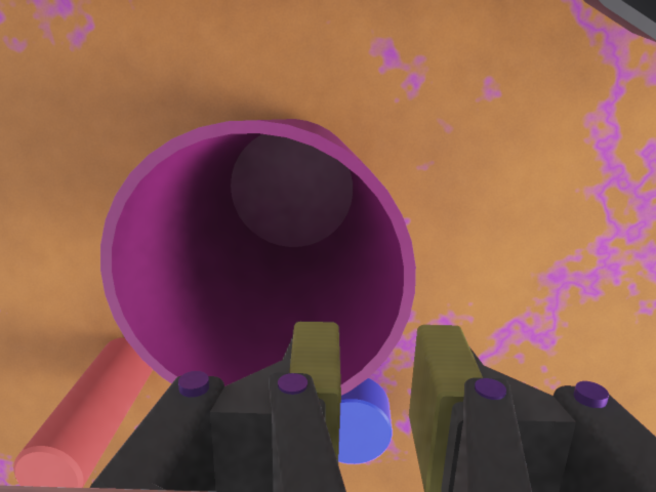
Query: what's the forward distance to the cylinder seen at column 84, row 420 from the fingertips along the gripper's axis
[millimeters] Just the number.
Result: 76
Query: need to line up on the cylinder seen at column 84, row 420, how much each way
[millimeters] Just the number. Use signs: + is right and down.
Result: [-102, 79]
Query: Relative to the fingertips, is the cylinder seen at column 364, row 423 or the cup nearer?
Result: cup
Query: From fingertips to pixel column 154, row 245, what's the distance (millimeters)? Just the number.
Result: 89
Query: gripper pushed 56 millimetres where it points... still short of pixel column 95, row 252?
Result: Yes
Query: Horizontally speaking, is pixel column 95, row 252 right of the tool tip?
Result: No
